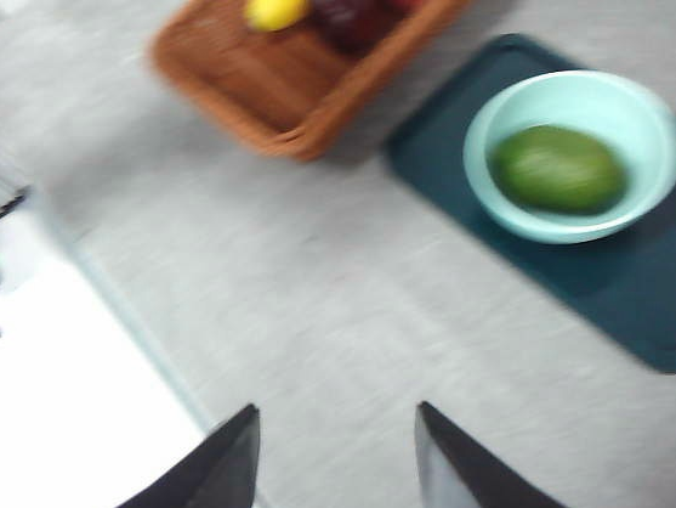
Please indicate whether the robot's gripper is to the left or right of the dark tray at [642, 280] in the image.
[1] right
[2] left
2
Would the gripper be moving toward the teal bowl at [605, 106] if it shifted to the right?
[1] Yes
[2] No
1
Toward the dark tray at [642, 280], does the teal bowl at [605, 106] need to move up or down in the image?
[1] down
[2] up
1
